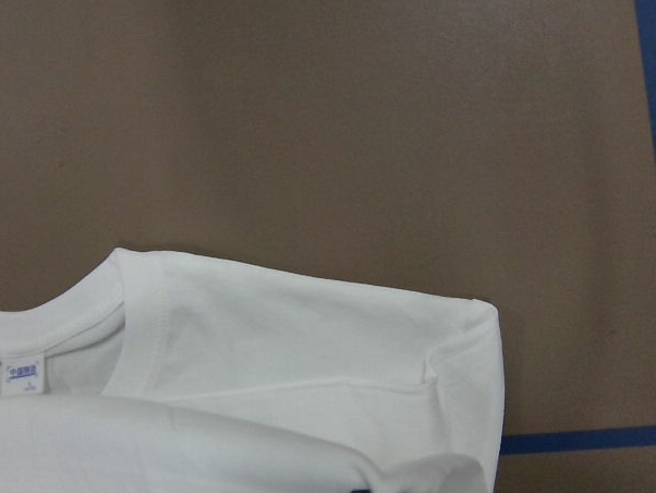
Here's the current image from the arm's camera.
Distance, pixel column 385, row 300 to pixel column 199, row 65, in m? Roughly is fine. 0.16 meters.
What's the camera's distance to pixel column 325, row 249, in m? Roughly is fine. 0.27 meters.
What's the depth of pixel column 96, row 236 in this frame, in m? Roughly is fine. 0.30 meters.
Can you tell how far pixel column 385, row 300 is from the camera, in m? Roughly is fine. 0.26 meters.
Checking: how far is pixel column 260, row 218 from my camera right now, in m? Roughly is fine. 0.28 meters.
